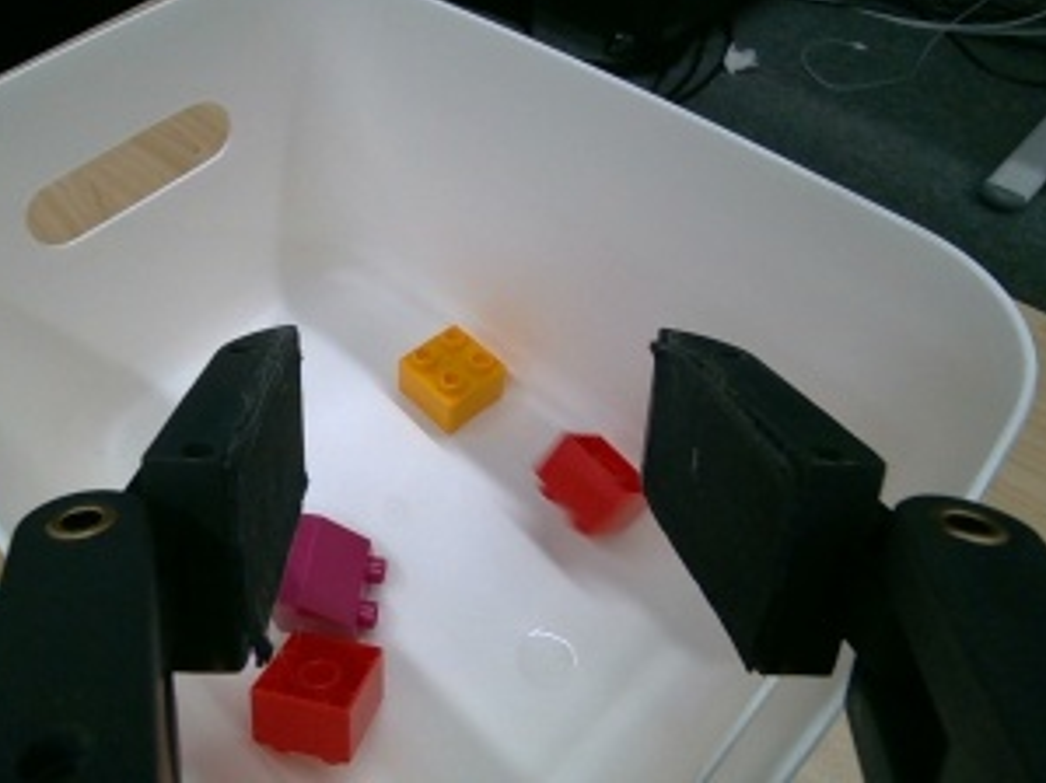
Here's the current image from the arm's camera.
1. Which side edge of the frame is the white bin seen at (x=757, y=169) closest to: right or left?
right
2. In a right-to-left scan of the image, is the white bin seen at (x=757, y=169) met before or after the midpoint?
before
